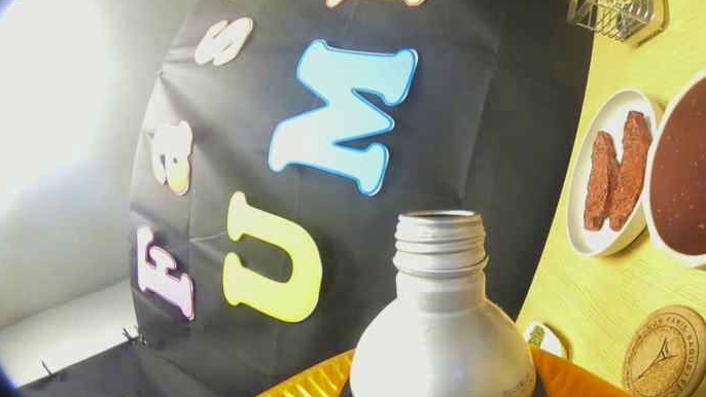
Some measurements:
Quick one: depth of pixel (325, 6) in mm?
725 millimetres
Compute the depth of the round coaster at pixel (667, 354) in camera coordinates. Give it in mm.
115 millimetres
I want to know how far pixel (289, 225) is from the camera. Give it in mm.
747 millimetres
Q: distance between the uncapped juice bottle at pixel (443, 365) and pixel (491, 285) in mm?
569 millimetres
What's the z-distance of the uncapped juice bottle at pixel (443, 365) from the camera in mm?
84 millimetres
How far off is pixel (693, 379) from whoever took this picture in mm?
83 millimetres
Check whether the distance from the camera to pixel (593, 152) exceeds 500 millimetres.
no
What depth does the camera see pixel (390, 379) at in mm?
89 millimetres
